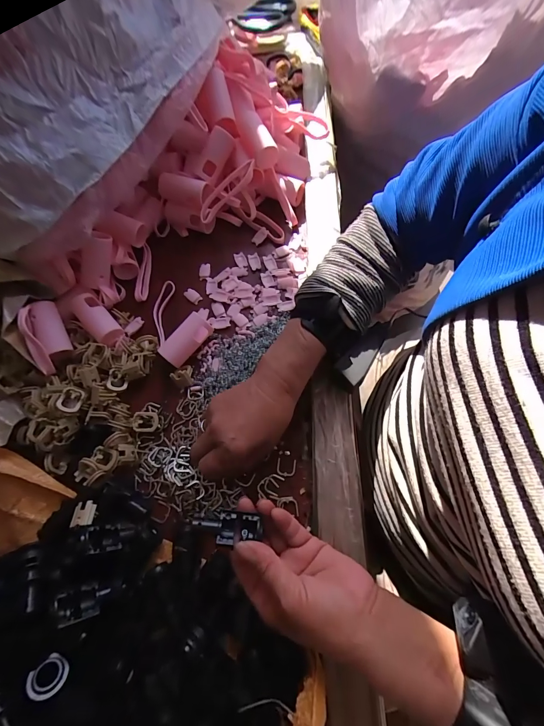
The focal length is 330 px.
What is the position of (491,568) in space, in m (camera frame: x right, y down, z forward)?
(0.110, 0.103, 0.165)

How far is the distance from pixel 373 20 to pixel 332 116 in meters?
0.14

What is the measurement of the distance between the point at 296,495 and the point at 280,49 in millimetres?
687

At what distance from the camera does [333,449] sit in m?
0.32

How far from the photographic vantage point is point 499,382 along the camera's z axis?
0.520ft

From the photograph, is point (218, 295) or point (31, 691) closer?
point (31, 691)

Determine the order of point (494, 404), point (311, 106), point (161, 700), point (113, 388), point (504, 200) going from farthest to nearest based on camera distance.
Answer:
point (311, 106), point (113, 388), point (161, 700), point (504, 200), point (494, 404)

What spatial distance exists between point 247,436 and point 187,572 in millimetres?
138

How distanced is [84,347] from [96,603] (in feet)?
0.83

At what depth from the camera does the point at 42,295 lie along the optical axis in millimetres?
370

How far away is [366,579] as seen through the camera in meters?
0.24

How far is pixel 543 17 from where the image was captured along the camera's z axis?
14.65 inches

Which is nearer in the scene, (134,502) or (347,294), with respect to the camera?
(347,294)

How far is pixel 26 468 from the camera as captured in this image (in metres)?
0.31

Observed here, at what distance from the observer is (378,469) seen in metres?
0.34

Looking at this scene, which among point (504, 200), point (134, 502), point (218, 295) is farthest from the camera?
point (218, 295)

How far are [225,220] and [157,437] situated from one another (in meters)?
0.30

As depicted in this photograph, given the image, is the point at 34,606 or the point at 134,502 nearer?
the point at 34,606

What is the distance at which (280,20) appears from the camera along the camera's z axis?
54.9 centimetres

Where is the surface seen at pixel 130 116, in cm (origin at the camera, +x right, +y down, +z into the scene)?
(-14.9, -25.8, 34.5)

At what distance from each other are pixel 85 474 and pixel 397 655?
30.7cm

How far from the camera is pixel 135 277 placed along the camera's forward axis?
1.429 ft

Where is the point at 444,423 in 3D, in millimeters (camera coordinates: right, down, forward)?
(103, 36, 196)
